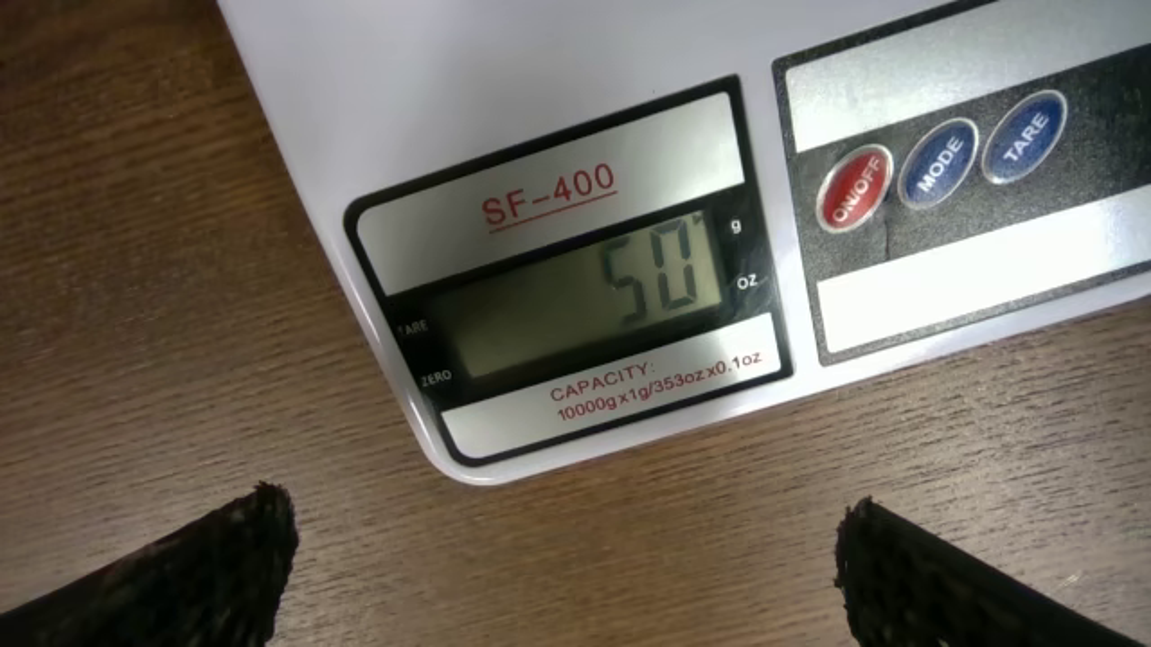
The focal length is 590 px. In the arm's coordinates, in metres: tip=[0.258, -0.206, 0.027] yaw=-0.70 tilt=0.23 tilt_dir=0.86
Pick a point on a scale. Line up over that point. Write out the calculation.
Scale: pixel (677, 212)
Spot straight below the gripper: (571, 468)
Offset right in the picture ≈ 0.017 m
Offset up in the picture ≈ 0.051 m
Picture right, in the arm's axes = (cos(yaw), sin(yaw)) = (cos(-0.70), sin(-0.70)) = (0.765, -0.644)
Picture up, in the arm's axes = (-sin(yaw), cos(yaw)) = (0.644, 0.765)
Move = offset right × picture right + offset up × picture up = 0.017 × (0.765, -0.644) + 0.051 × (0.644, 0.765) = (0.046, 0.028) m
New position = tip + move = (0.258, -0.206) + (0.046, 0.028) = (0.304, -0.178) m
Distance to move = √(0.046² + 0.028²) = 0.054 m
Already lined up (within 0.02 m)? 0.054 ≥ 0.02, so no
